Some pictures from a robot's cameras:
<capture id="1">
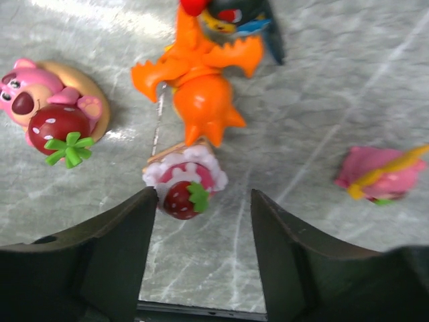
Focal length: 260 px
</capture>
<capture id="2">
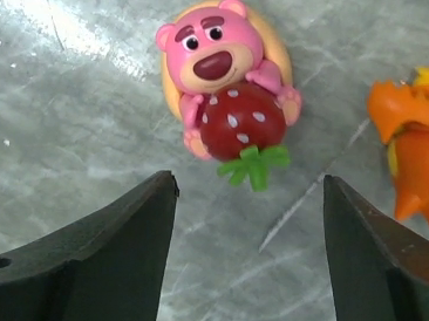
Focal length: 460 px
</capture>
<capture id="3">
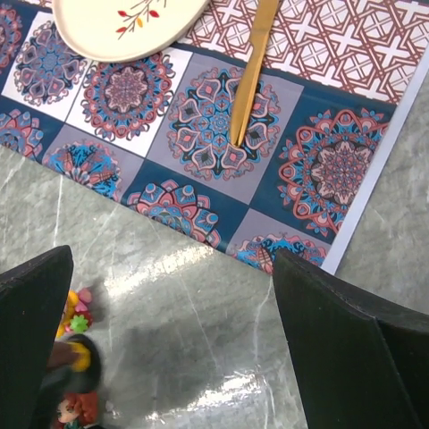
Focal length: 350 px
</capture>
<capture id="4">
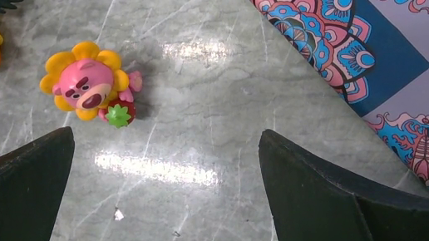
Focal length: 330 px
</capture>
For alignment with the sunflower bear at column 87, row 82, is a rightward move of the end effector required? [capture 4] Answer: No.
